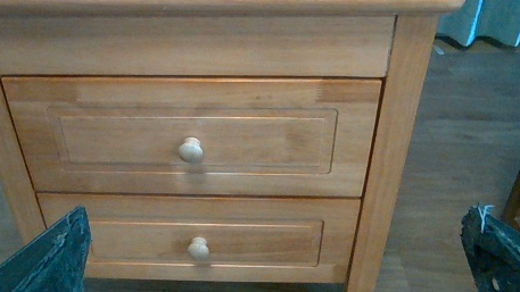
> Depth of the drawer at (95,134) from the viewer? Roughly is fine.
Estimated at 0.47 meters.
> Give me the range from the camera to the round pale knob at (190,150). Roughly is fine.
Somewhere near 0.46 meters.
